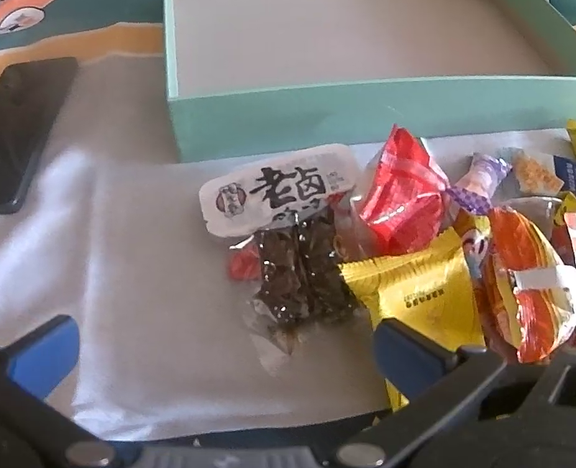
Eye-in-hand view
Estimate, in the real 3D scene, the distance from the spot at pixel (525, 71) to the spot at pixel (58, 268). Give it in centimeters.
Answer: Around 44.9 cm.
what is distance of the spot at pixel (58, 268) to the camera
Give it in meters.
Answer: Around 0.261 m.
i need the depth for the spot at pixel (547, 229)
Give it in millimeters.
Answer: Around 265 mm.
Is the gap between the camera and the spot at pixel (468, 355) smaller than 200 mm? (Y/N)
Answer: Y.
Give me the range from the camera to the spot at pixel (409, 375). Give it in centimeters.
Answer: Around 11.7 cm.
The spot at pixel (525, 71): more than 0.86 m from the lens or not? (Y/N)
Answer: N.
